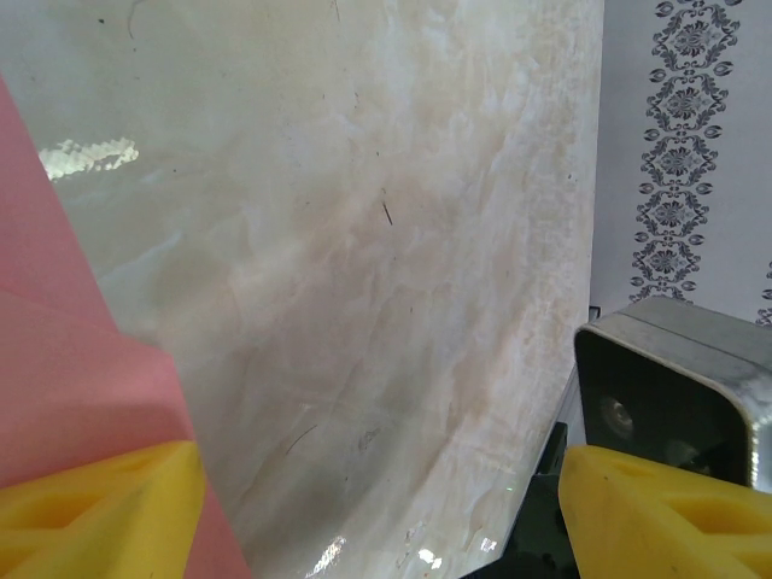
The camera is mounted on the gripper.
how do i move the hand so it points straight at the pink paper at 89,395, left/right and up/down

5.2 centimetres to the left / 1.9 centimetres up.

